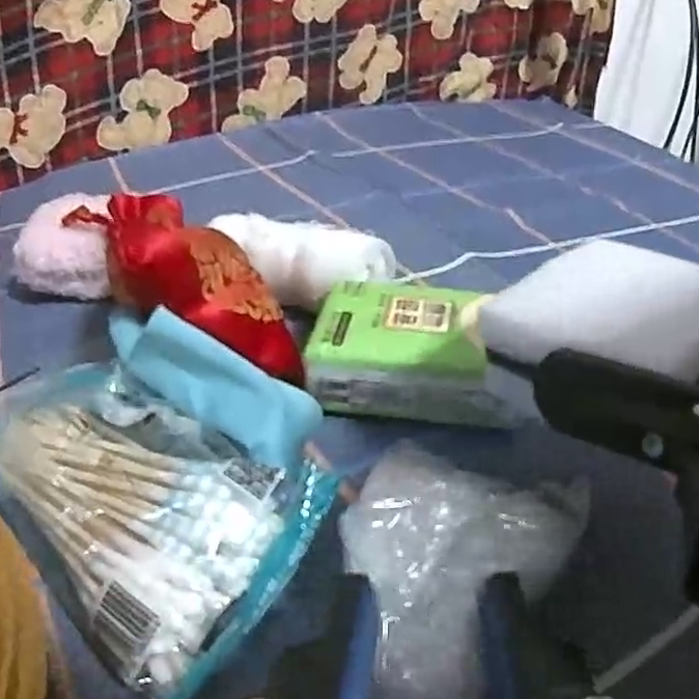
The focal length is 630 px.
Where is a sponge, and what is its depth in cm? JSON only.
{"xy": [612, 315], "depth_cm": 14.3}
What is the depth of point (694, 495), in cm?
8.7
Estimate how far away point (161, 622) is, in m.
0.12
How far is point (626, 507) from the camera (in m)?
0.18
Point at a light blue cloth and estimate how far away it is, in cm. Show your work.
Pixel: (225, 393)
Opposite edges: (190, 417), (230, 350)
Apparent size = √((230 - 190)² + (417 - 350)²) = 78 px
Real size ≈ 2.1 cm
Depth = focal length · real size / apparent size = 630 · 2.1 / 78 = 17.0 cm
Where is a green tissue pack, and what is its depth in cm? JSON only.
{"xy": [401, 345], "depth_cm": 19.1}
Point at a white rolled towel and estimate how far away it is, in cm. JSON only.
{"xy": [306, 253], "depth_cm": 23.1}
